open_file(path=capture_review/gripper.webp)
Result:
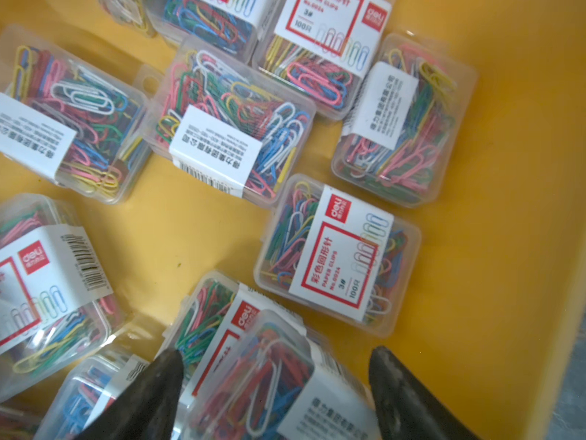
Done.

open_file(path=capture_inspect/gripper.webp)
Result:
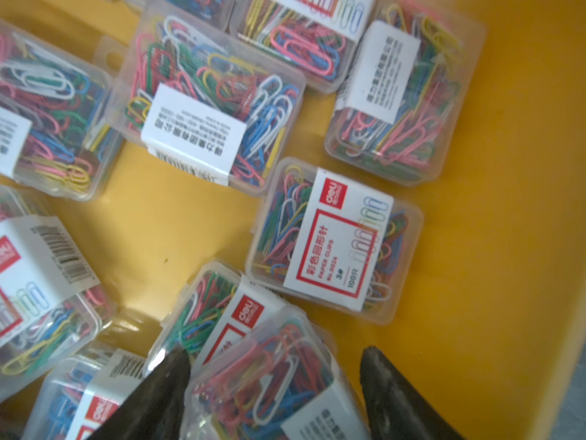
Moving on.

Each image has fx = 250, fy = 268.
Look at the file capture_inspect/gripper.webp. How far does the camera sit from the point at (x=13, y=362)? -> Roughly 86 mm.
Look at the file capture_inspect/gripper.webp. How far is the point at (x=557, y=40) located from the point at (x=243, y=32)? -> The distance is about 111 mm.
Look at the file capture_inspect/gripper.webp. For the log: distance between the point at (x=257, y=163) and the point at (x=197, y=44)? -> 48 mm or so.
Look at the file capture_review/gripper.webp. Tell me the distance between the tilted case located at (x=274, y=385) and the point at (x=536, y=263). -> 88 mm or so.
